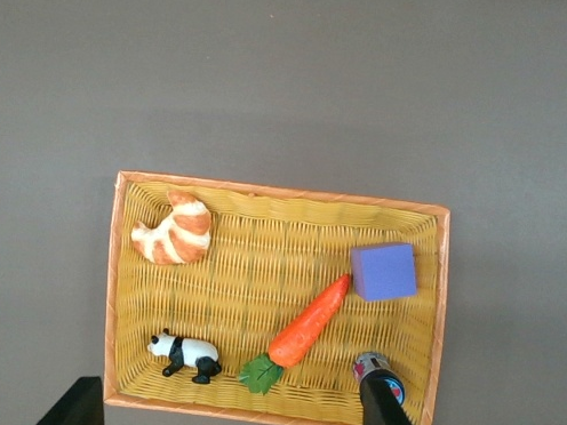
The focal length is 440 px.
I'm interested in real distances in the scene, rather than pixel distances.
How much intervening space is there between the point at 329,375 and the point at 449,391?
0.529 ft

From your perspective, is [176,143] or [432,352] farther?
[176,143]

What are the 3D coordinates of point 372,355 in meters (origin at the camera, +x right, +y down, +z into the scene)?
(0.111, 0.181, 0.554)

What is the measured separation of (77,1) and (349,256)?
19.29 inches

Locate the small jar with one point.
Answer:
(375, 375)

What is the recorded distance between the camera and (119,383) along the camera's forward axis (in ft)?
1.712

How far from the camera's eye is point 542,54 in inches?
23.26

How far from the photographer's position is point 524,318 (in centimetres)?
58.4

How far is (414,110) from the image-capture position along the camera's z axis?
58.7cm

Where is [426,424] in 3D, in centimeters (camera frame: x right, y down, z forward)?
(16.7, 24.8, 51.1)

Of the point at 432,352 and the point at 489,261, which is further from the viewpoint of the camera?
the point at 489,261

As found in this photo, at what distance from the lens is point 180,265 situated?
1.881 ft

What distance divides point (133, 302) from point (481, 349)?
45.7cm

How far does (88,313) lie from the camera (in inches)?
22.69

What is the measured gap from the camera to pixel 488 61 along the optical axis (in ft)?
1.935

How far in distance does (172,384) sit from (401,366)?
0.291 m

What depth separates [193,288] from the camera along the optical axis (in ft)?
1.880
